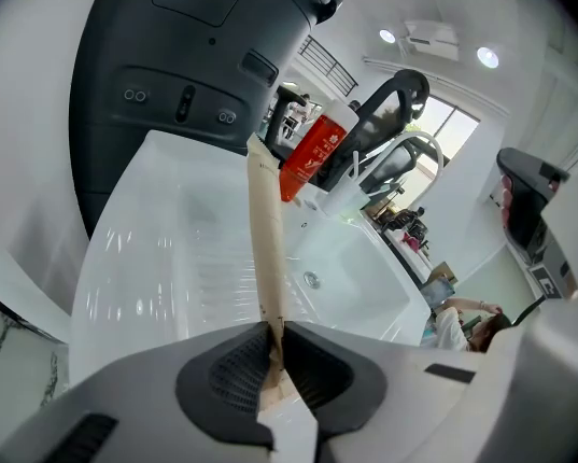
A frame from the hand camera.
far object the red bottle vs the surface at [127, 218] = the red bottle
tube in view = yes
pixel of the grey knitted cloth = not in frame
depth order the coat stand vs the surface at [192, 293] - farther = not in view
